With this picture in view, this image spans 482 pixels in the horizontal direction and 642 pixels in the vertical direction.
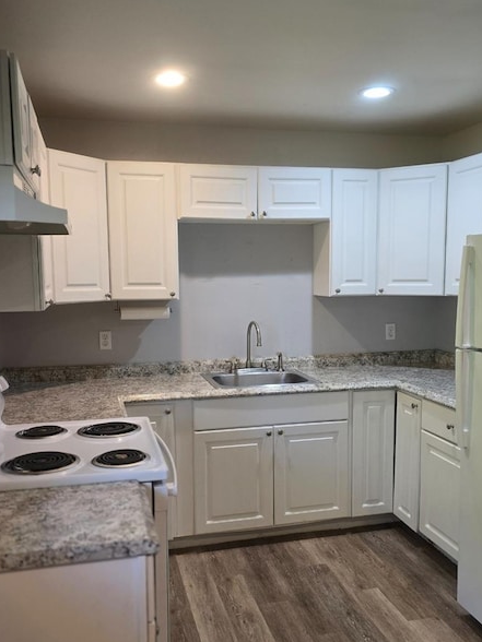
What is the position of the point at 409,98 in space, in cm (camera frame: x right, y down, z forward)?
(86, -113, 305)

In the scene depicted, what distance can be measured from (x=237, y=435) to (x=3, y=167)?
195 centimetres

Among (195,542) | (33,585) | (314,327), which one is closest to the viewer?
(33,585)

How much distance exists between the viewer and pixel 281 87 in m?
2.85

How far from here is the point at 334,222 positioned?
352cm

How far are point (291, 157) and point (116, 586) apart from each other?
9.71 ft

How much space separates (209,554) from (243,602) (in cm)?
54

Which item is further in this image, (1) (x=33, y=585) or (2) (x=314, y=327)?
(2) (x=314, y=327)

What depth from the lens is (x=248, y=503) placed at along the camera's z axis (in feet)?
10.5

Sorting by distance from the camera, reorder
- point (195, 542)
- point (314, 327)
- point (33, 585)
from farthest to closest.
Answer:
point (314, 327) → point (195, 542) → point (33, 585)

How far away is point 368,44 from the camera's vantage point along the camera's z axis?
7.62 feet

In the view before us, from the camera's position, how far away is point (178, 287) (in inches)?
133

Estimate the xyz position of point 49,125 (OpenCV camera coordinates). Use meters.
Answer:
(-1.07, -1.09, 3.36)

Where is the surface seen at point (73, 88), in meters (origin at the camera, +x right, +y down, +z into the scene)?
(-0.79, -1.09, 2.85)

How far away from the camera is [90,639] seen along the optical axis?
1288 mm

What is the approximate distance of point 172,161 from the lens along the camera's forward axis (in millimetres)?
3523

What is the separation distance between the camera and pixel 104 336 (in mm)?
3495

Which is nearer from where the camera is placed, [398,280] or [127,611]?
[127,611]

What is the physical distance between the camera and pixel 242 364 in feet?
12.1

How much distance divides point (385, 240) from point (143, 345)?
159 cm

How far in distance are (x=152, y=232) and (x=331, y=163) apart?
4.22 feet

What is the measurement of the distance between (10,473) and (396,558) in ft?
7.11
